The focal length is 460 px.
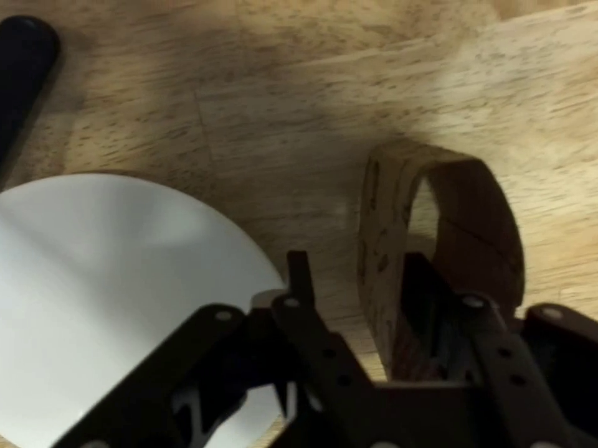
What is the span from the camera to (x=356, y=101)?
19.2 centimetres

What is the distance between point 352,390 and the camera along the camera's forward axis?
0.086 meters

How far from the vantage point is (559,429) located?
7.6 centimetres

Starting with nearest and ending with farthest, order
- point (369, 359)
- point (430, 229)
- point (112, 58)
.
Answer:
1. point (112, 58)
2. point (430, 229)
3. point (369, 359)

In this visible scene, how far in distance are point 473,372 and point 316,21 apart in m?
0.140

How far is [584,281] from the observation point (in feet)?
0.756

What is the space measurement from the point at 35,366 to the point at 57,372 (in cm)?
1.1

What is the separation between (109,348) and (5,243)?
7.0 cm

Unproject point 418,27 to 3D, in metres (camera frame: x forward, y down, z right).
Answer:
(0.182, -0.077, 0.046)

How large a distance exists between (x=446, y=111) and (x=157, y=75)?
0.395ft

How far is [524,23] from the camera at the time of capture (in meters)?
0.184

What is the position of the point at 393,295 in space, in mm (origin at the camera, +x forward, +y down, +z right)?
(164, 25, 33)

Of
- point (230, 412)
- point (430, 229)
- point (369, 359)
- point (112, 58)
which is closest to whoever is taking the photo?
point (230, 412)

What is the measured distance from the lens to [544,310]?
0.124m

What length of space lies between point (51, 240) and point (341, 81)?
0.141 meters

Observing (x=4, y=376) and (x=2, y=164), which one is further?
(x=4, y=376)

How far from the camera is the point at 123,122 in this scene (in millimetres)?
190

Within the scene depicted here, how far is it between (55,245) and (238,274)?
3.20 inches

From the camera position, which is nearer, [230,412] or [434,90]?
[230,412]

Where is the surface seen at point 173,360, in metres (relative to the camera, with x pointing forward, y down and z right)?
(0.099, 0.030, -0.028)

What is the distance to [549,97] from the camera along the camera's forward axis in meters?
0.195

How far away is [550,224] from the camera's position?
218mm
